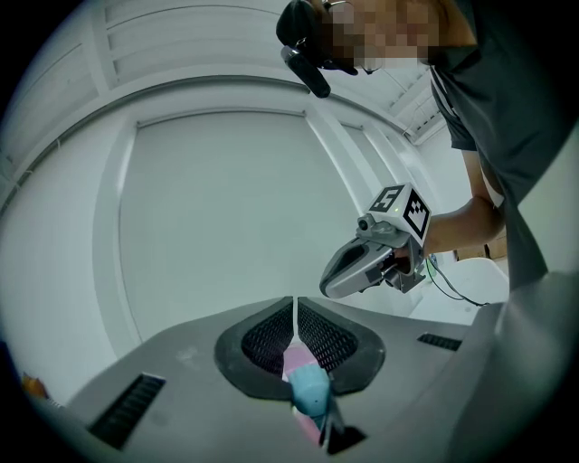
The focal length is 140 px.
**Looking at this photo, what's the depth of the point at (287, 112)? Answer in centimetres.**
103.9 cm.

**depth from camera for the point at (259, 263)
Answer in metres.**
0.634 m.

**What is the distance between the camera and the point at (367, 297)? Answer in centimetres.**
76.1 cm.

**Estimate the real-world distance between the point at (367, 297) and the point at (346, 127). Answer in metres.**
1.838 m.

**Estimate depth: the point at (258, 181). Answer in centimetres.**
75.5 cm.

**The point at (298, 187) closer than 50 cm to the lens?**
No.

